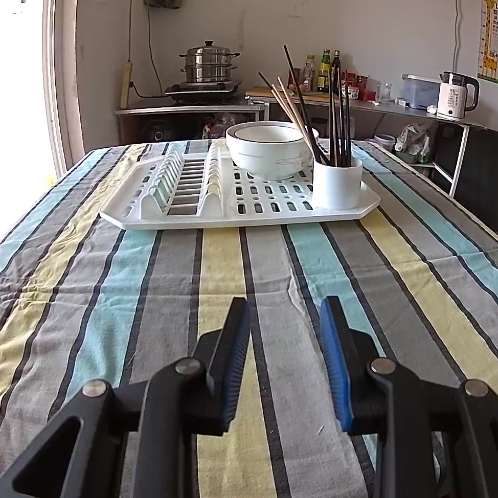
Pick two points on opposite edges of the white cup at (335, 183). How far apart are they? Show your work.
Physical size ≈ 6.4 cm
Opposite edges: (313, 183), (360, 185)
Size in pixels = √((360 − 313)² + (185 − 183)²) = 47 px
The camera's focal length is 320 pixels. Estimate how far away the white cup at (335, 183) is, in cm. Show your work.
Depth = focal length × physical size / size in pixels = 320 × 6.4 / 47 = 43.6 cm
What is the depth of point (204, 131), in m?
1.445
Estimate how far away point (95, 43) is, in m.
1.009
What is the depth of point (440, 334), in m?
0.243
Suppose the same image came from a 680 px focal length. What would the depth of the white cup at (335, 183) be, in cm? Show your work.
Depth = focal length × physical size / size in pixels = 680 × 6.4 / 47 = 92.6 cm
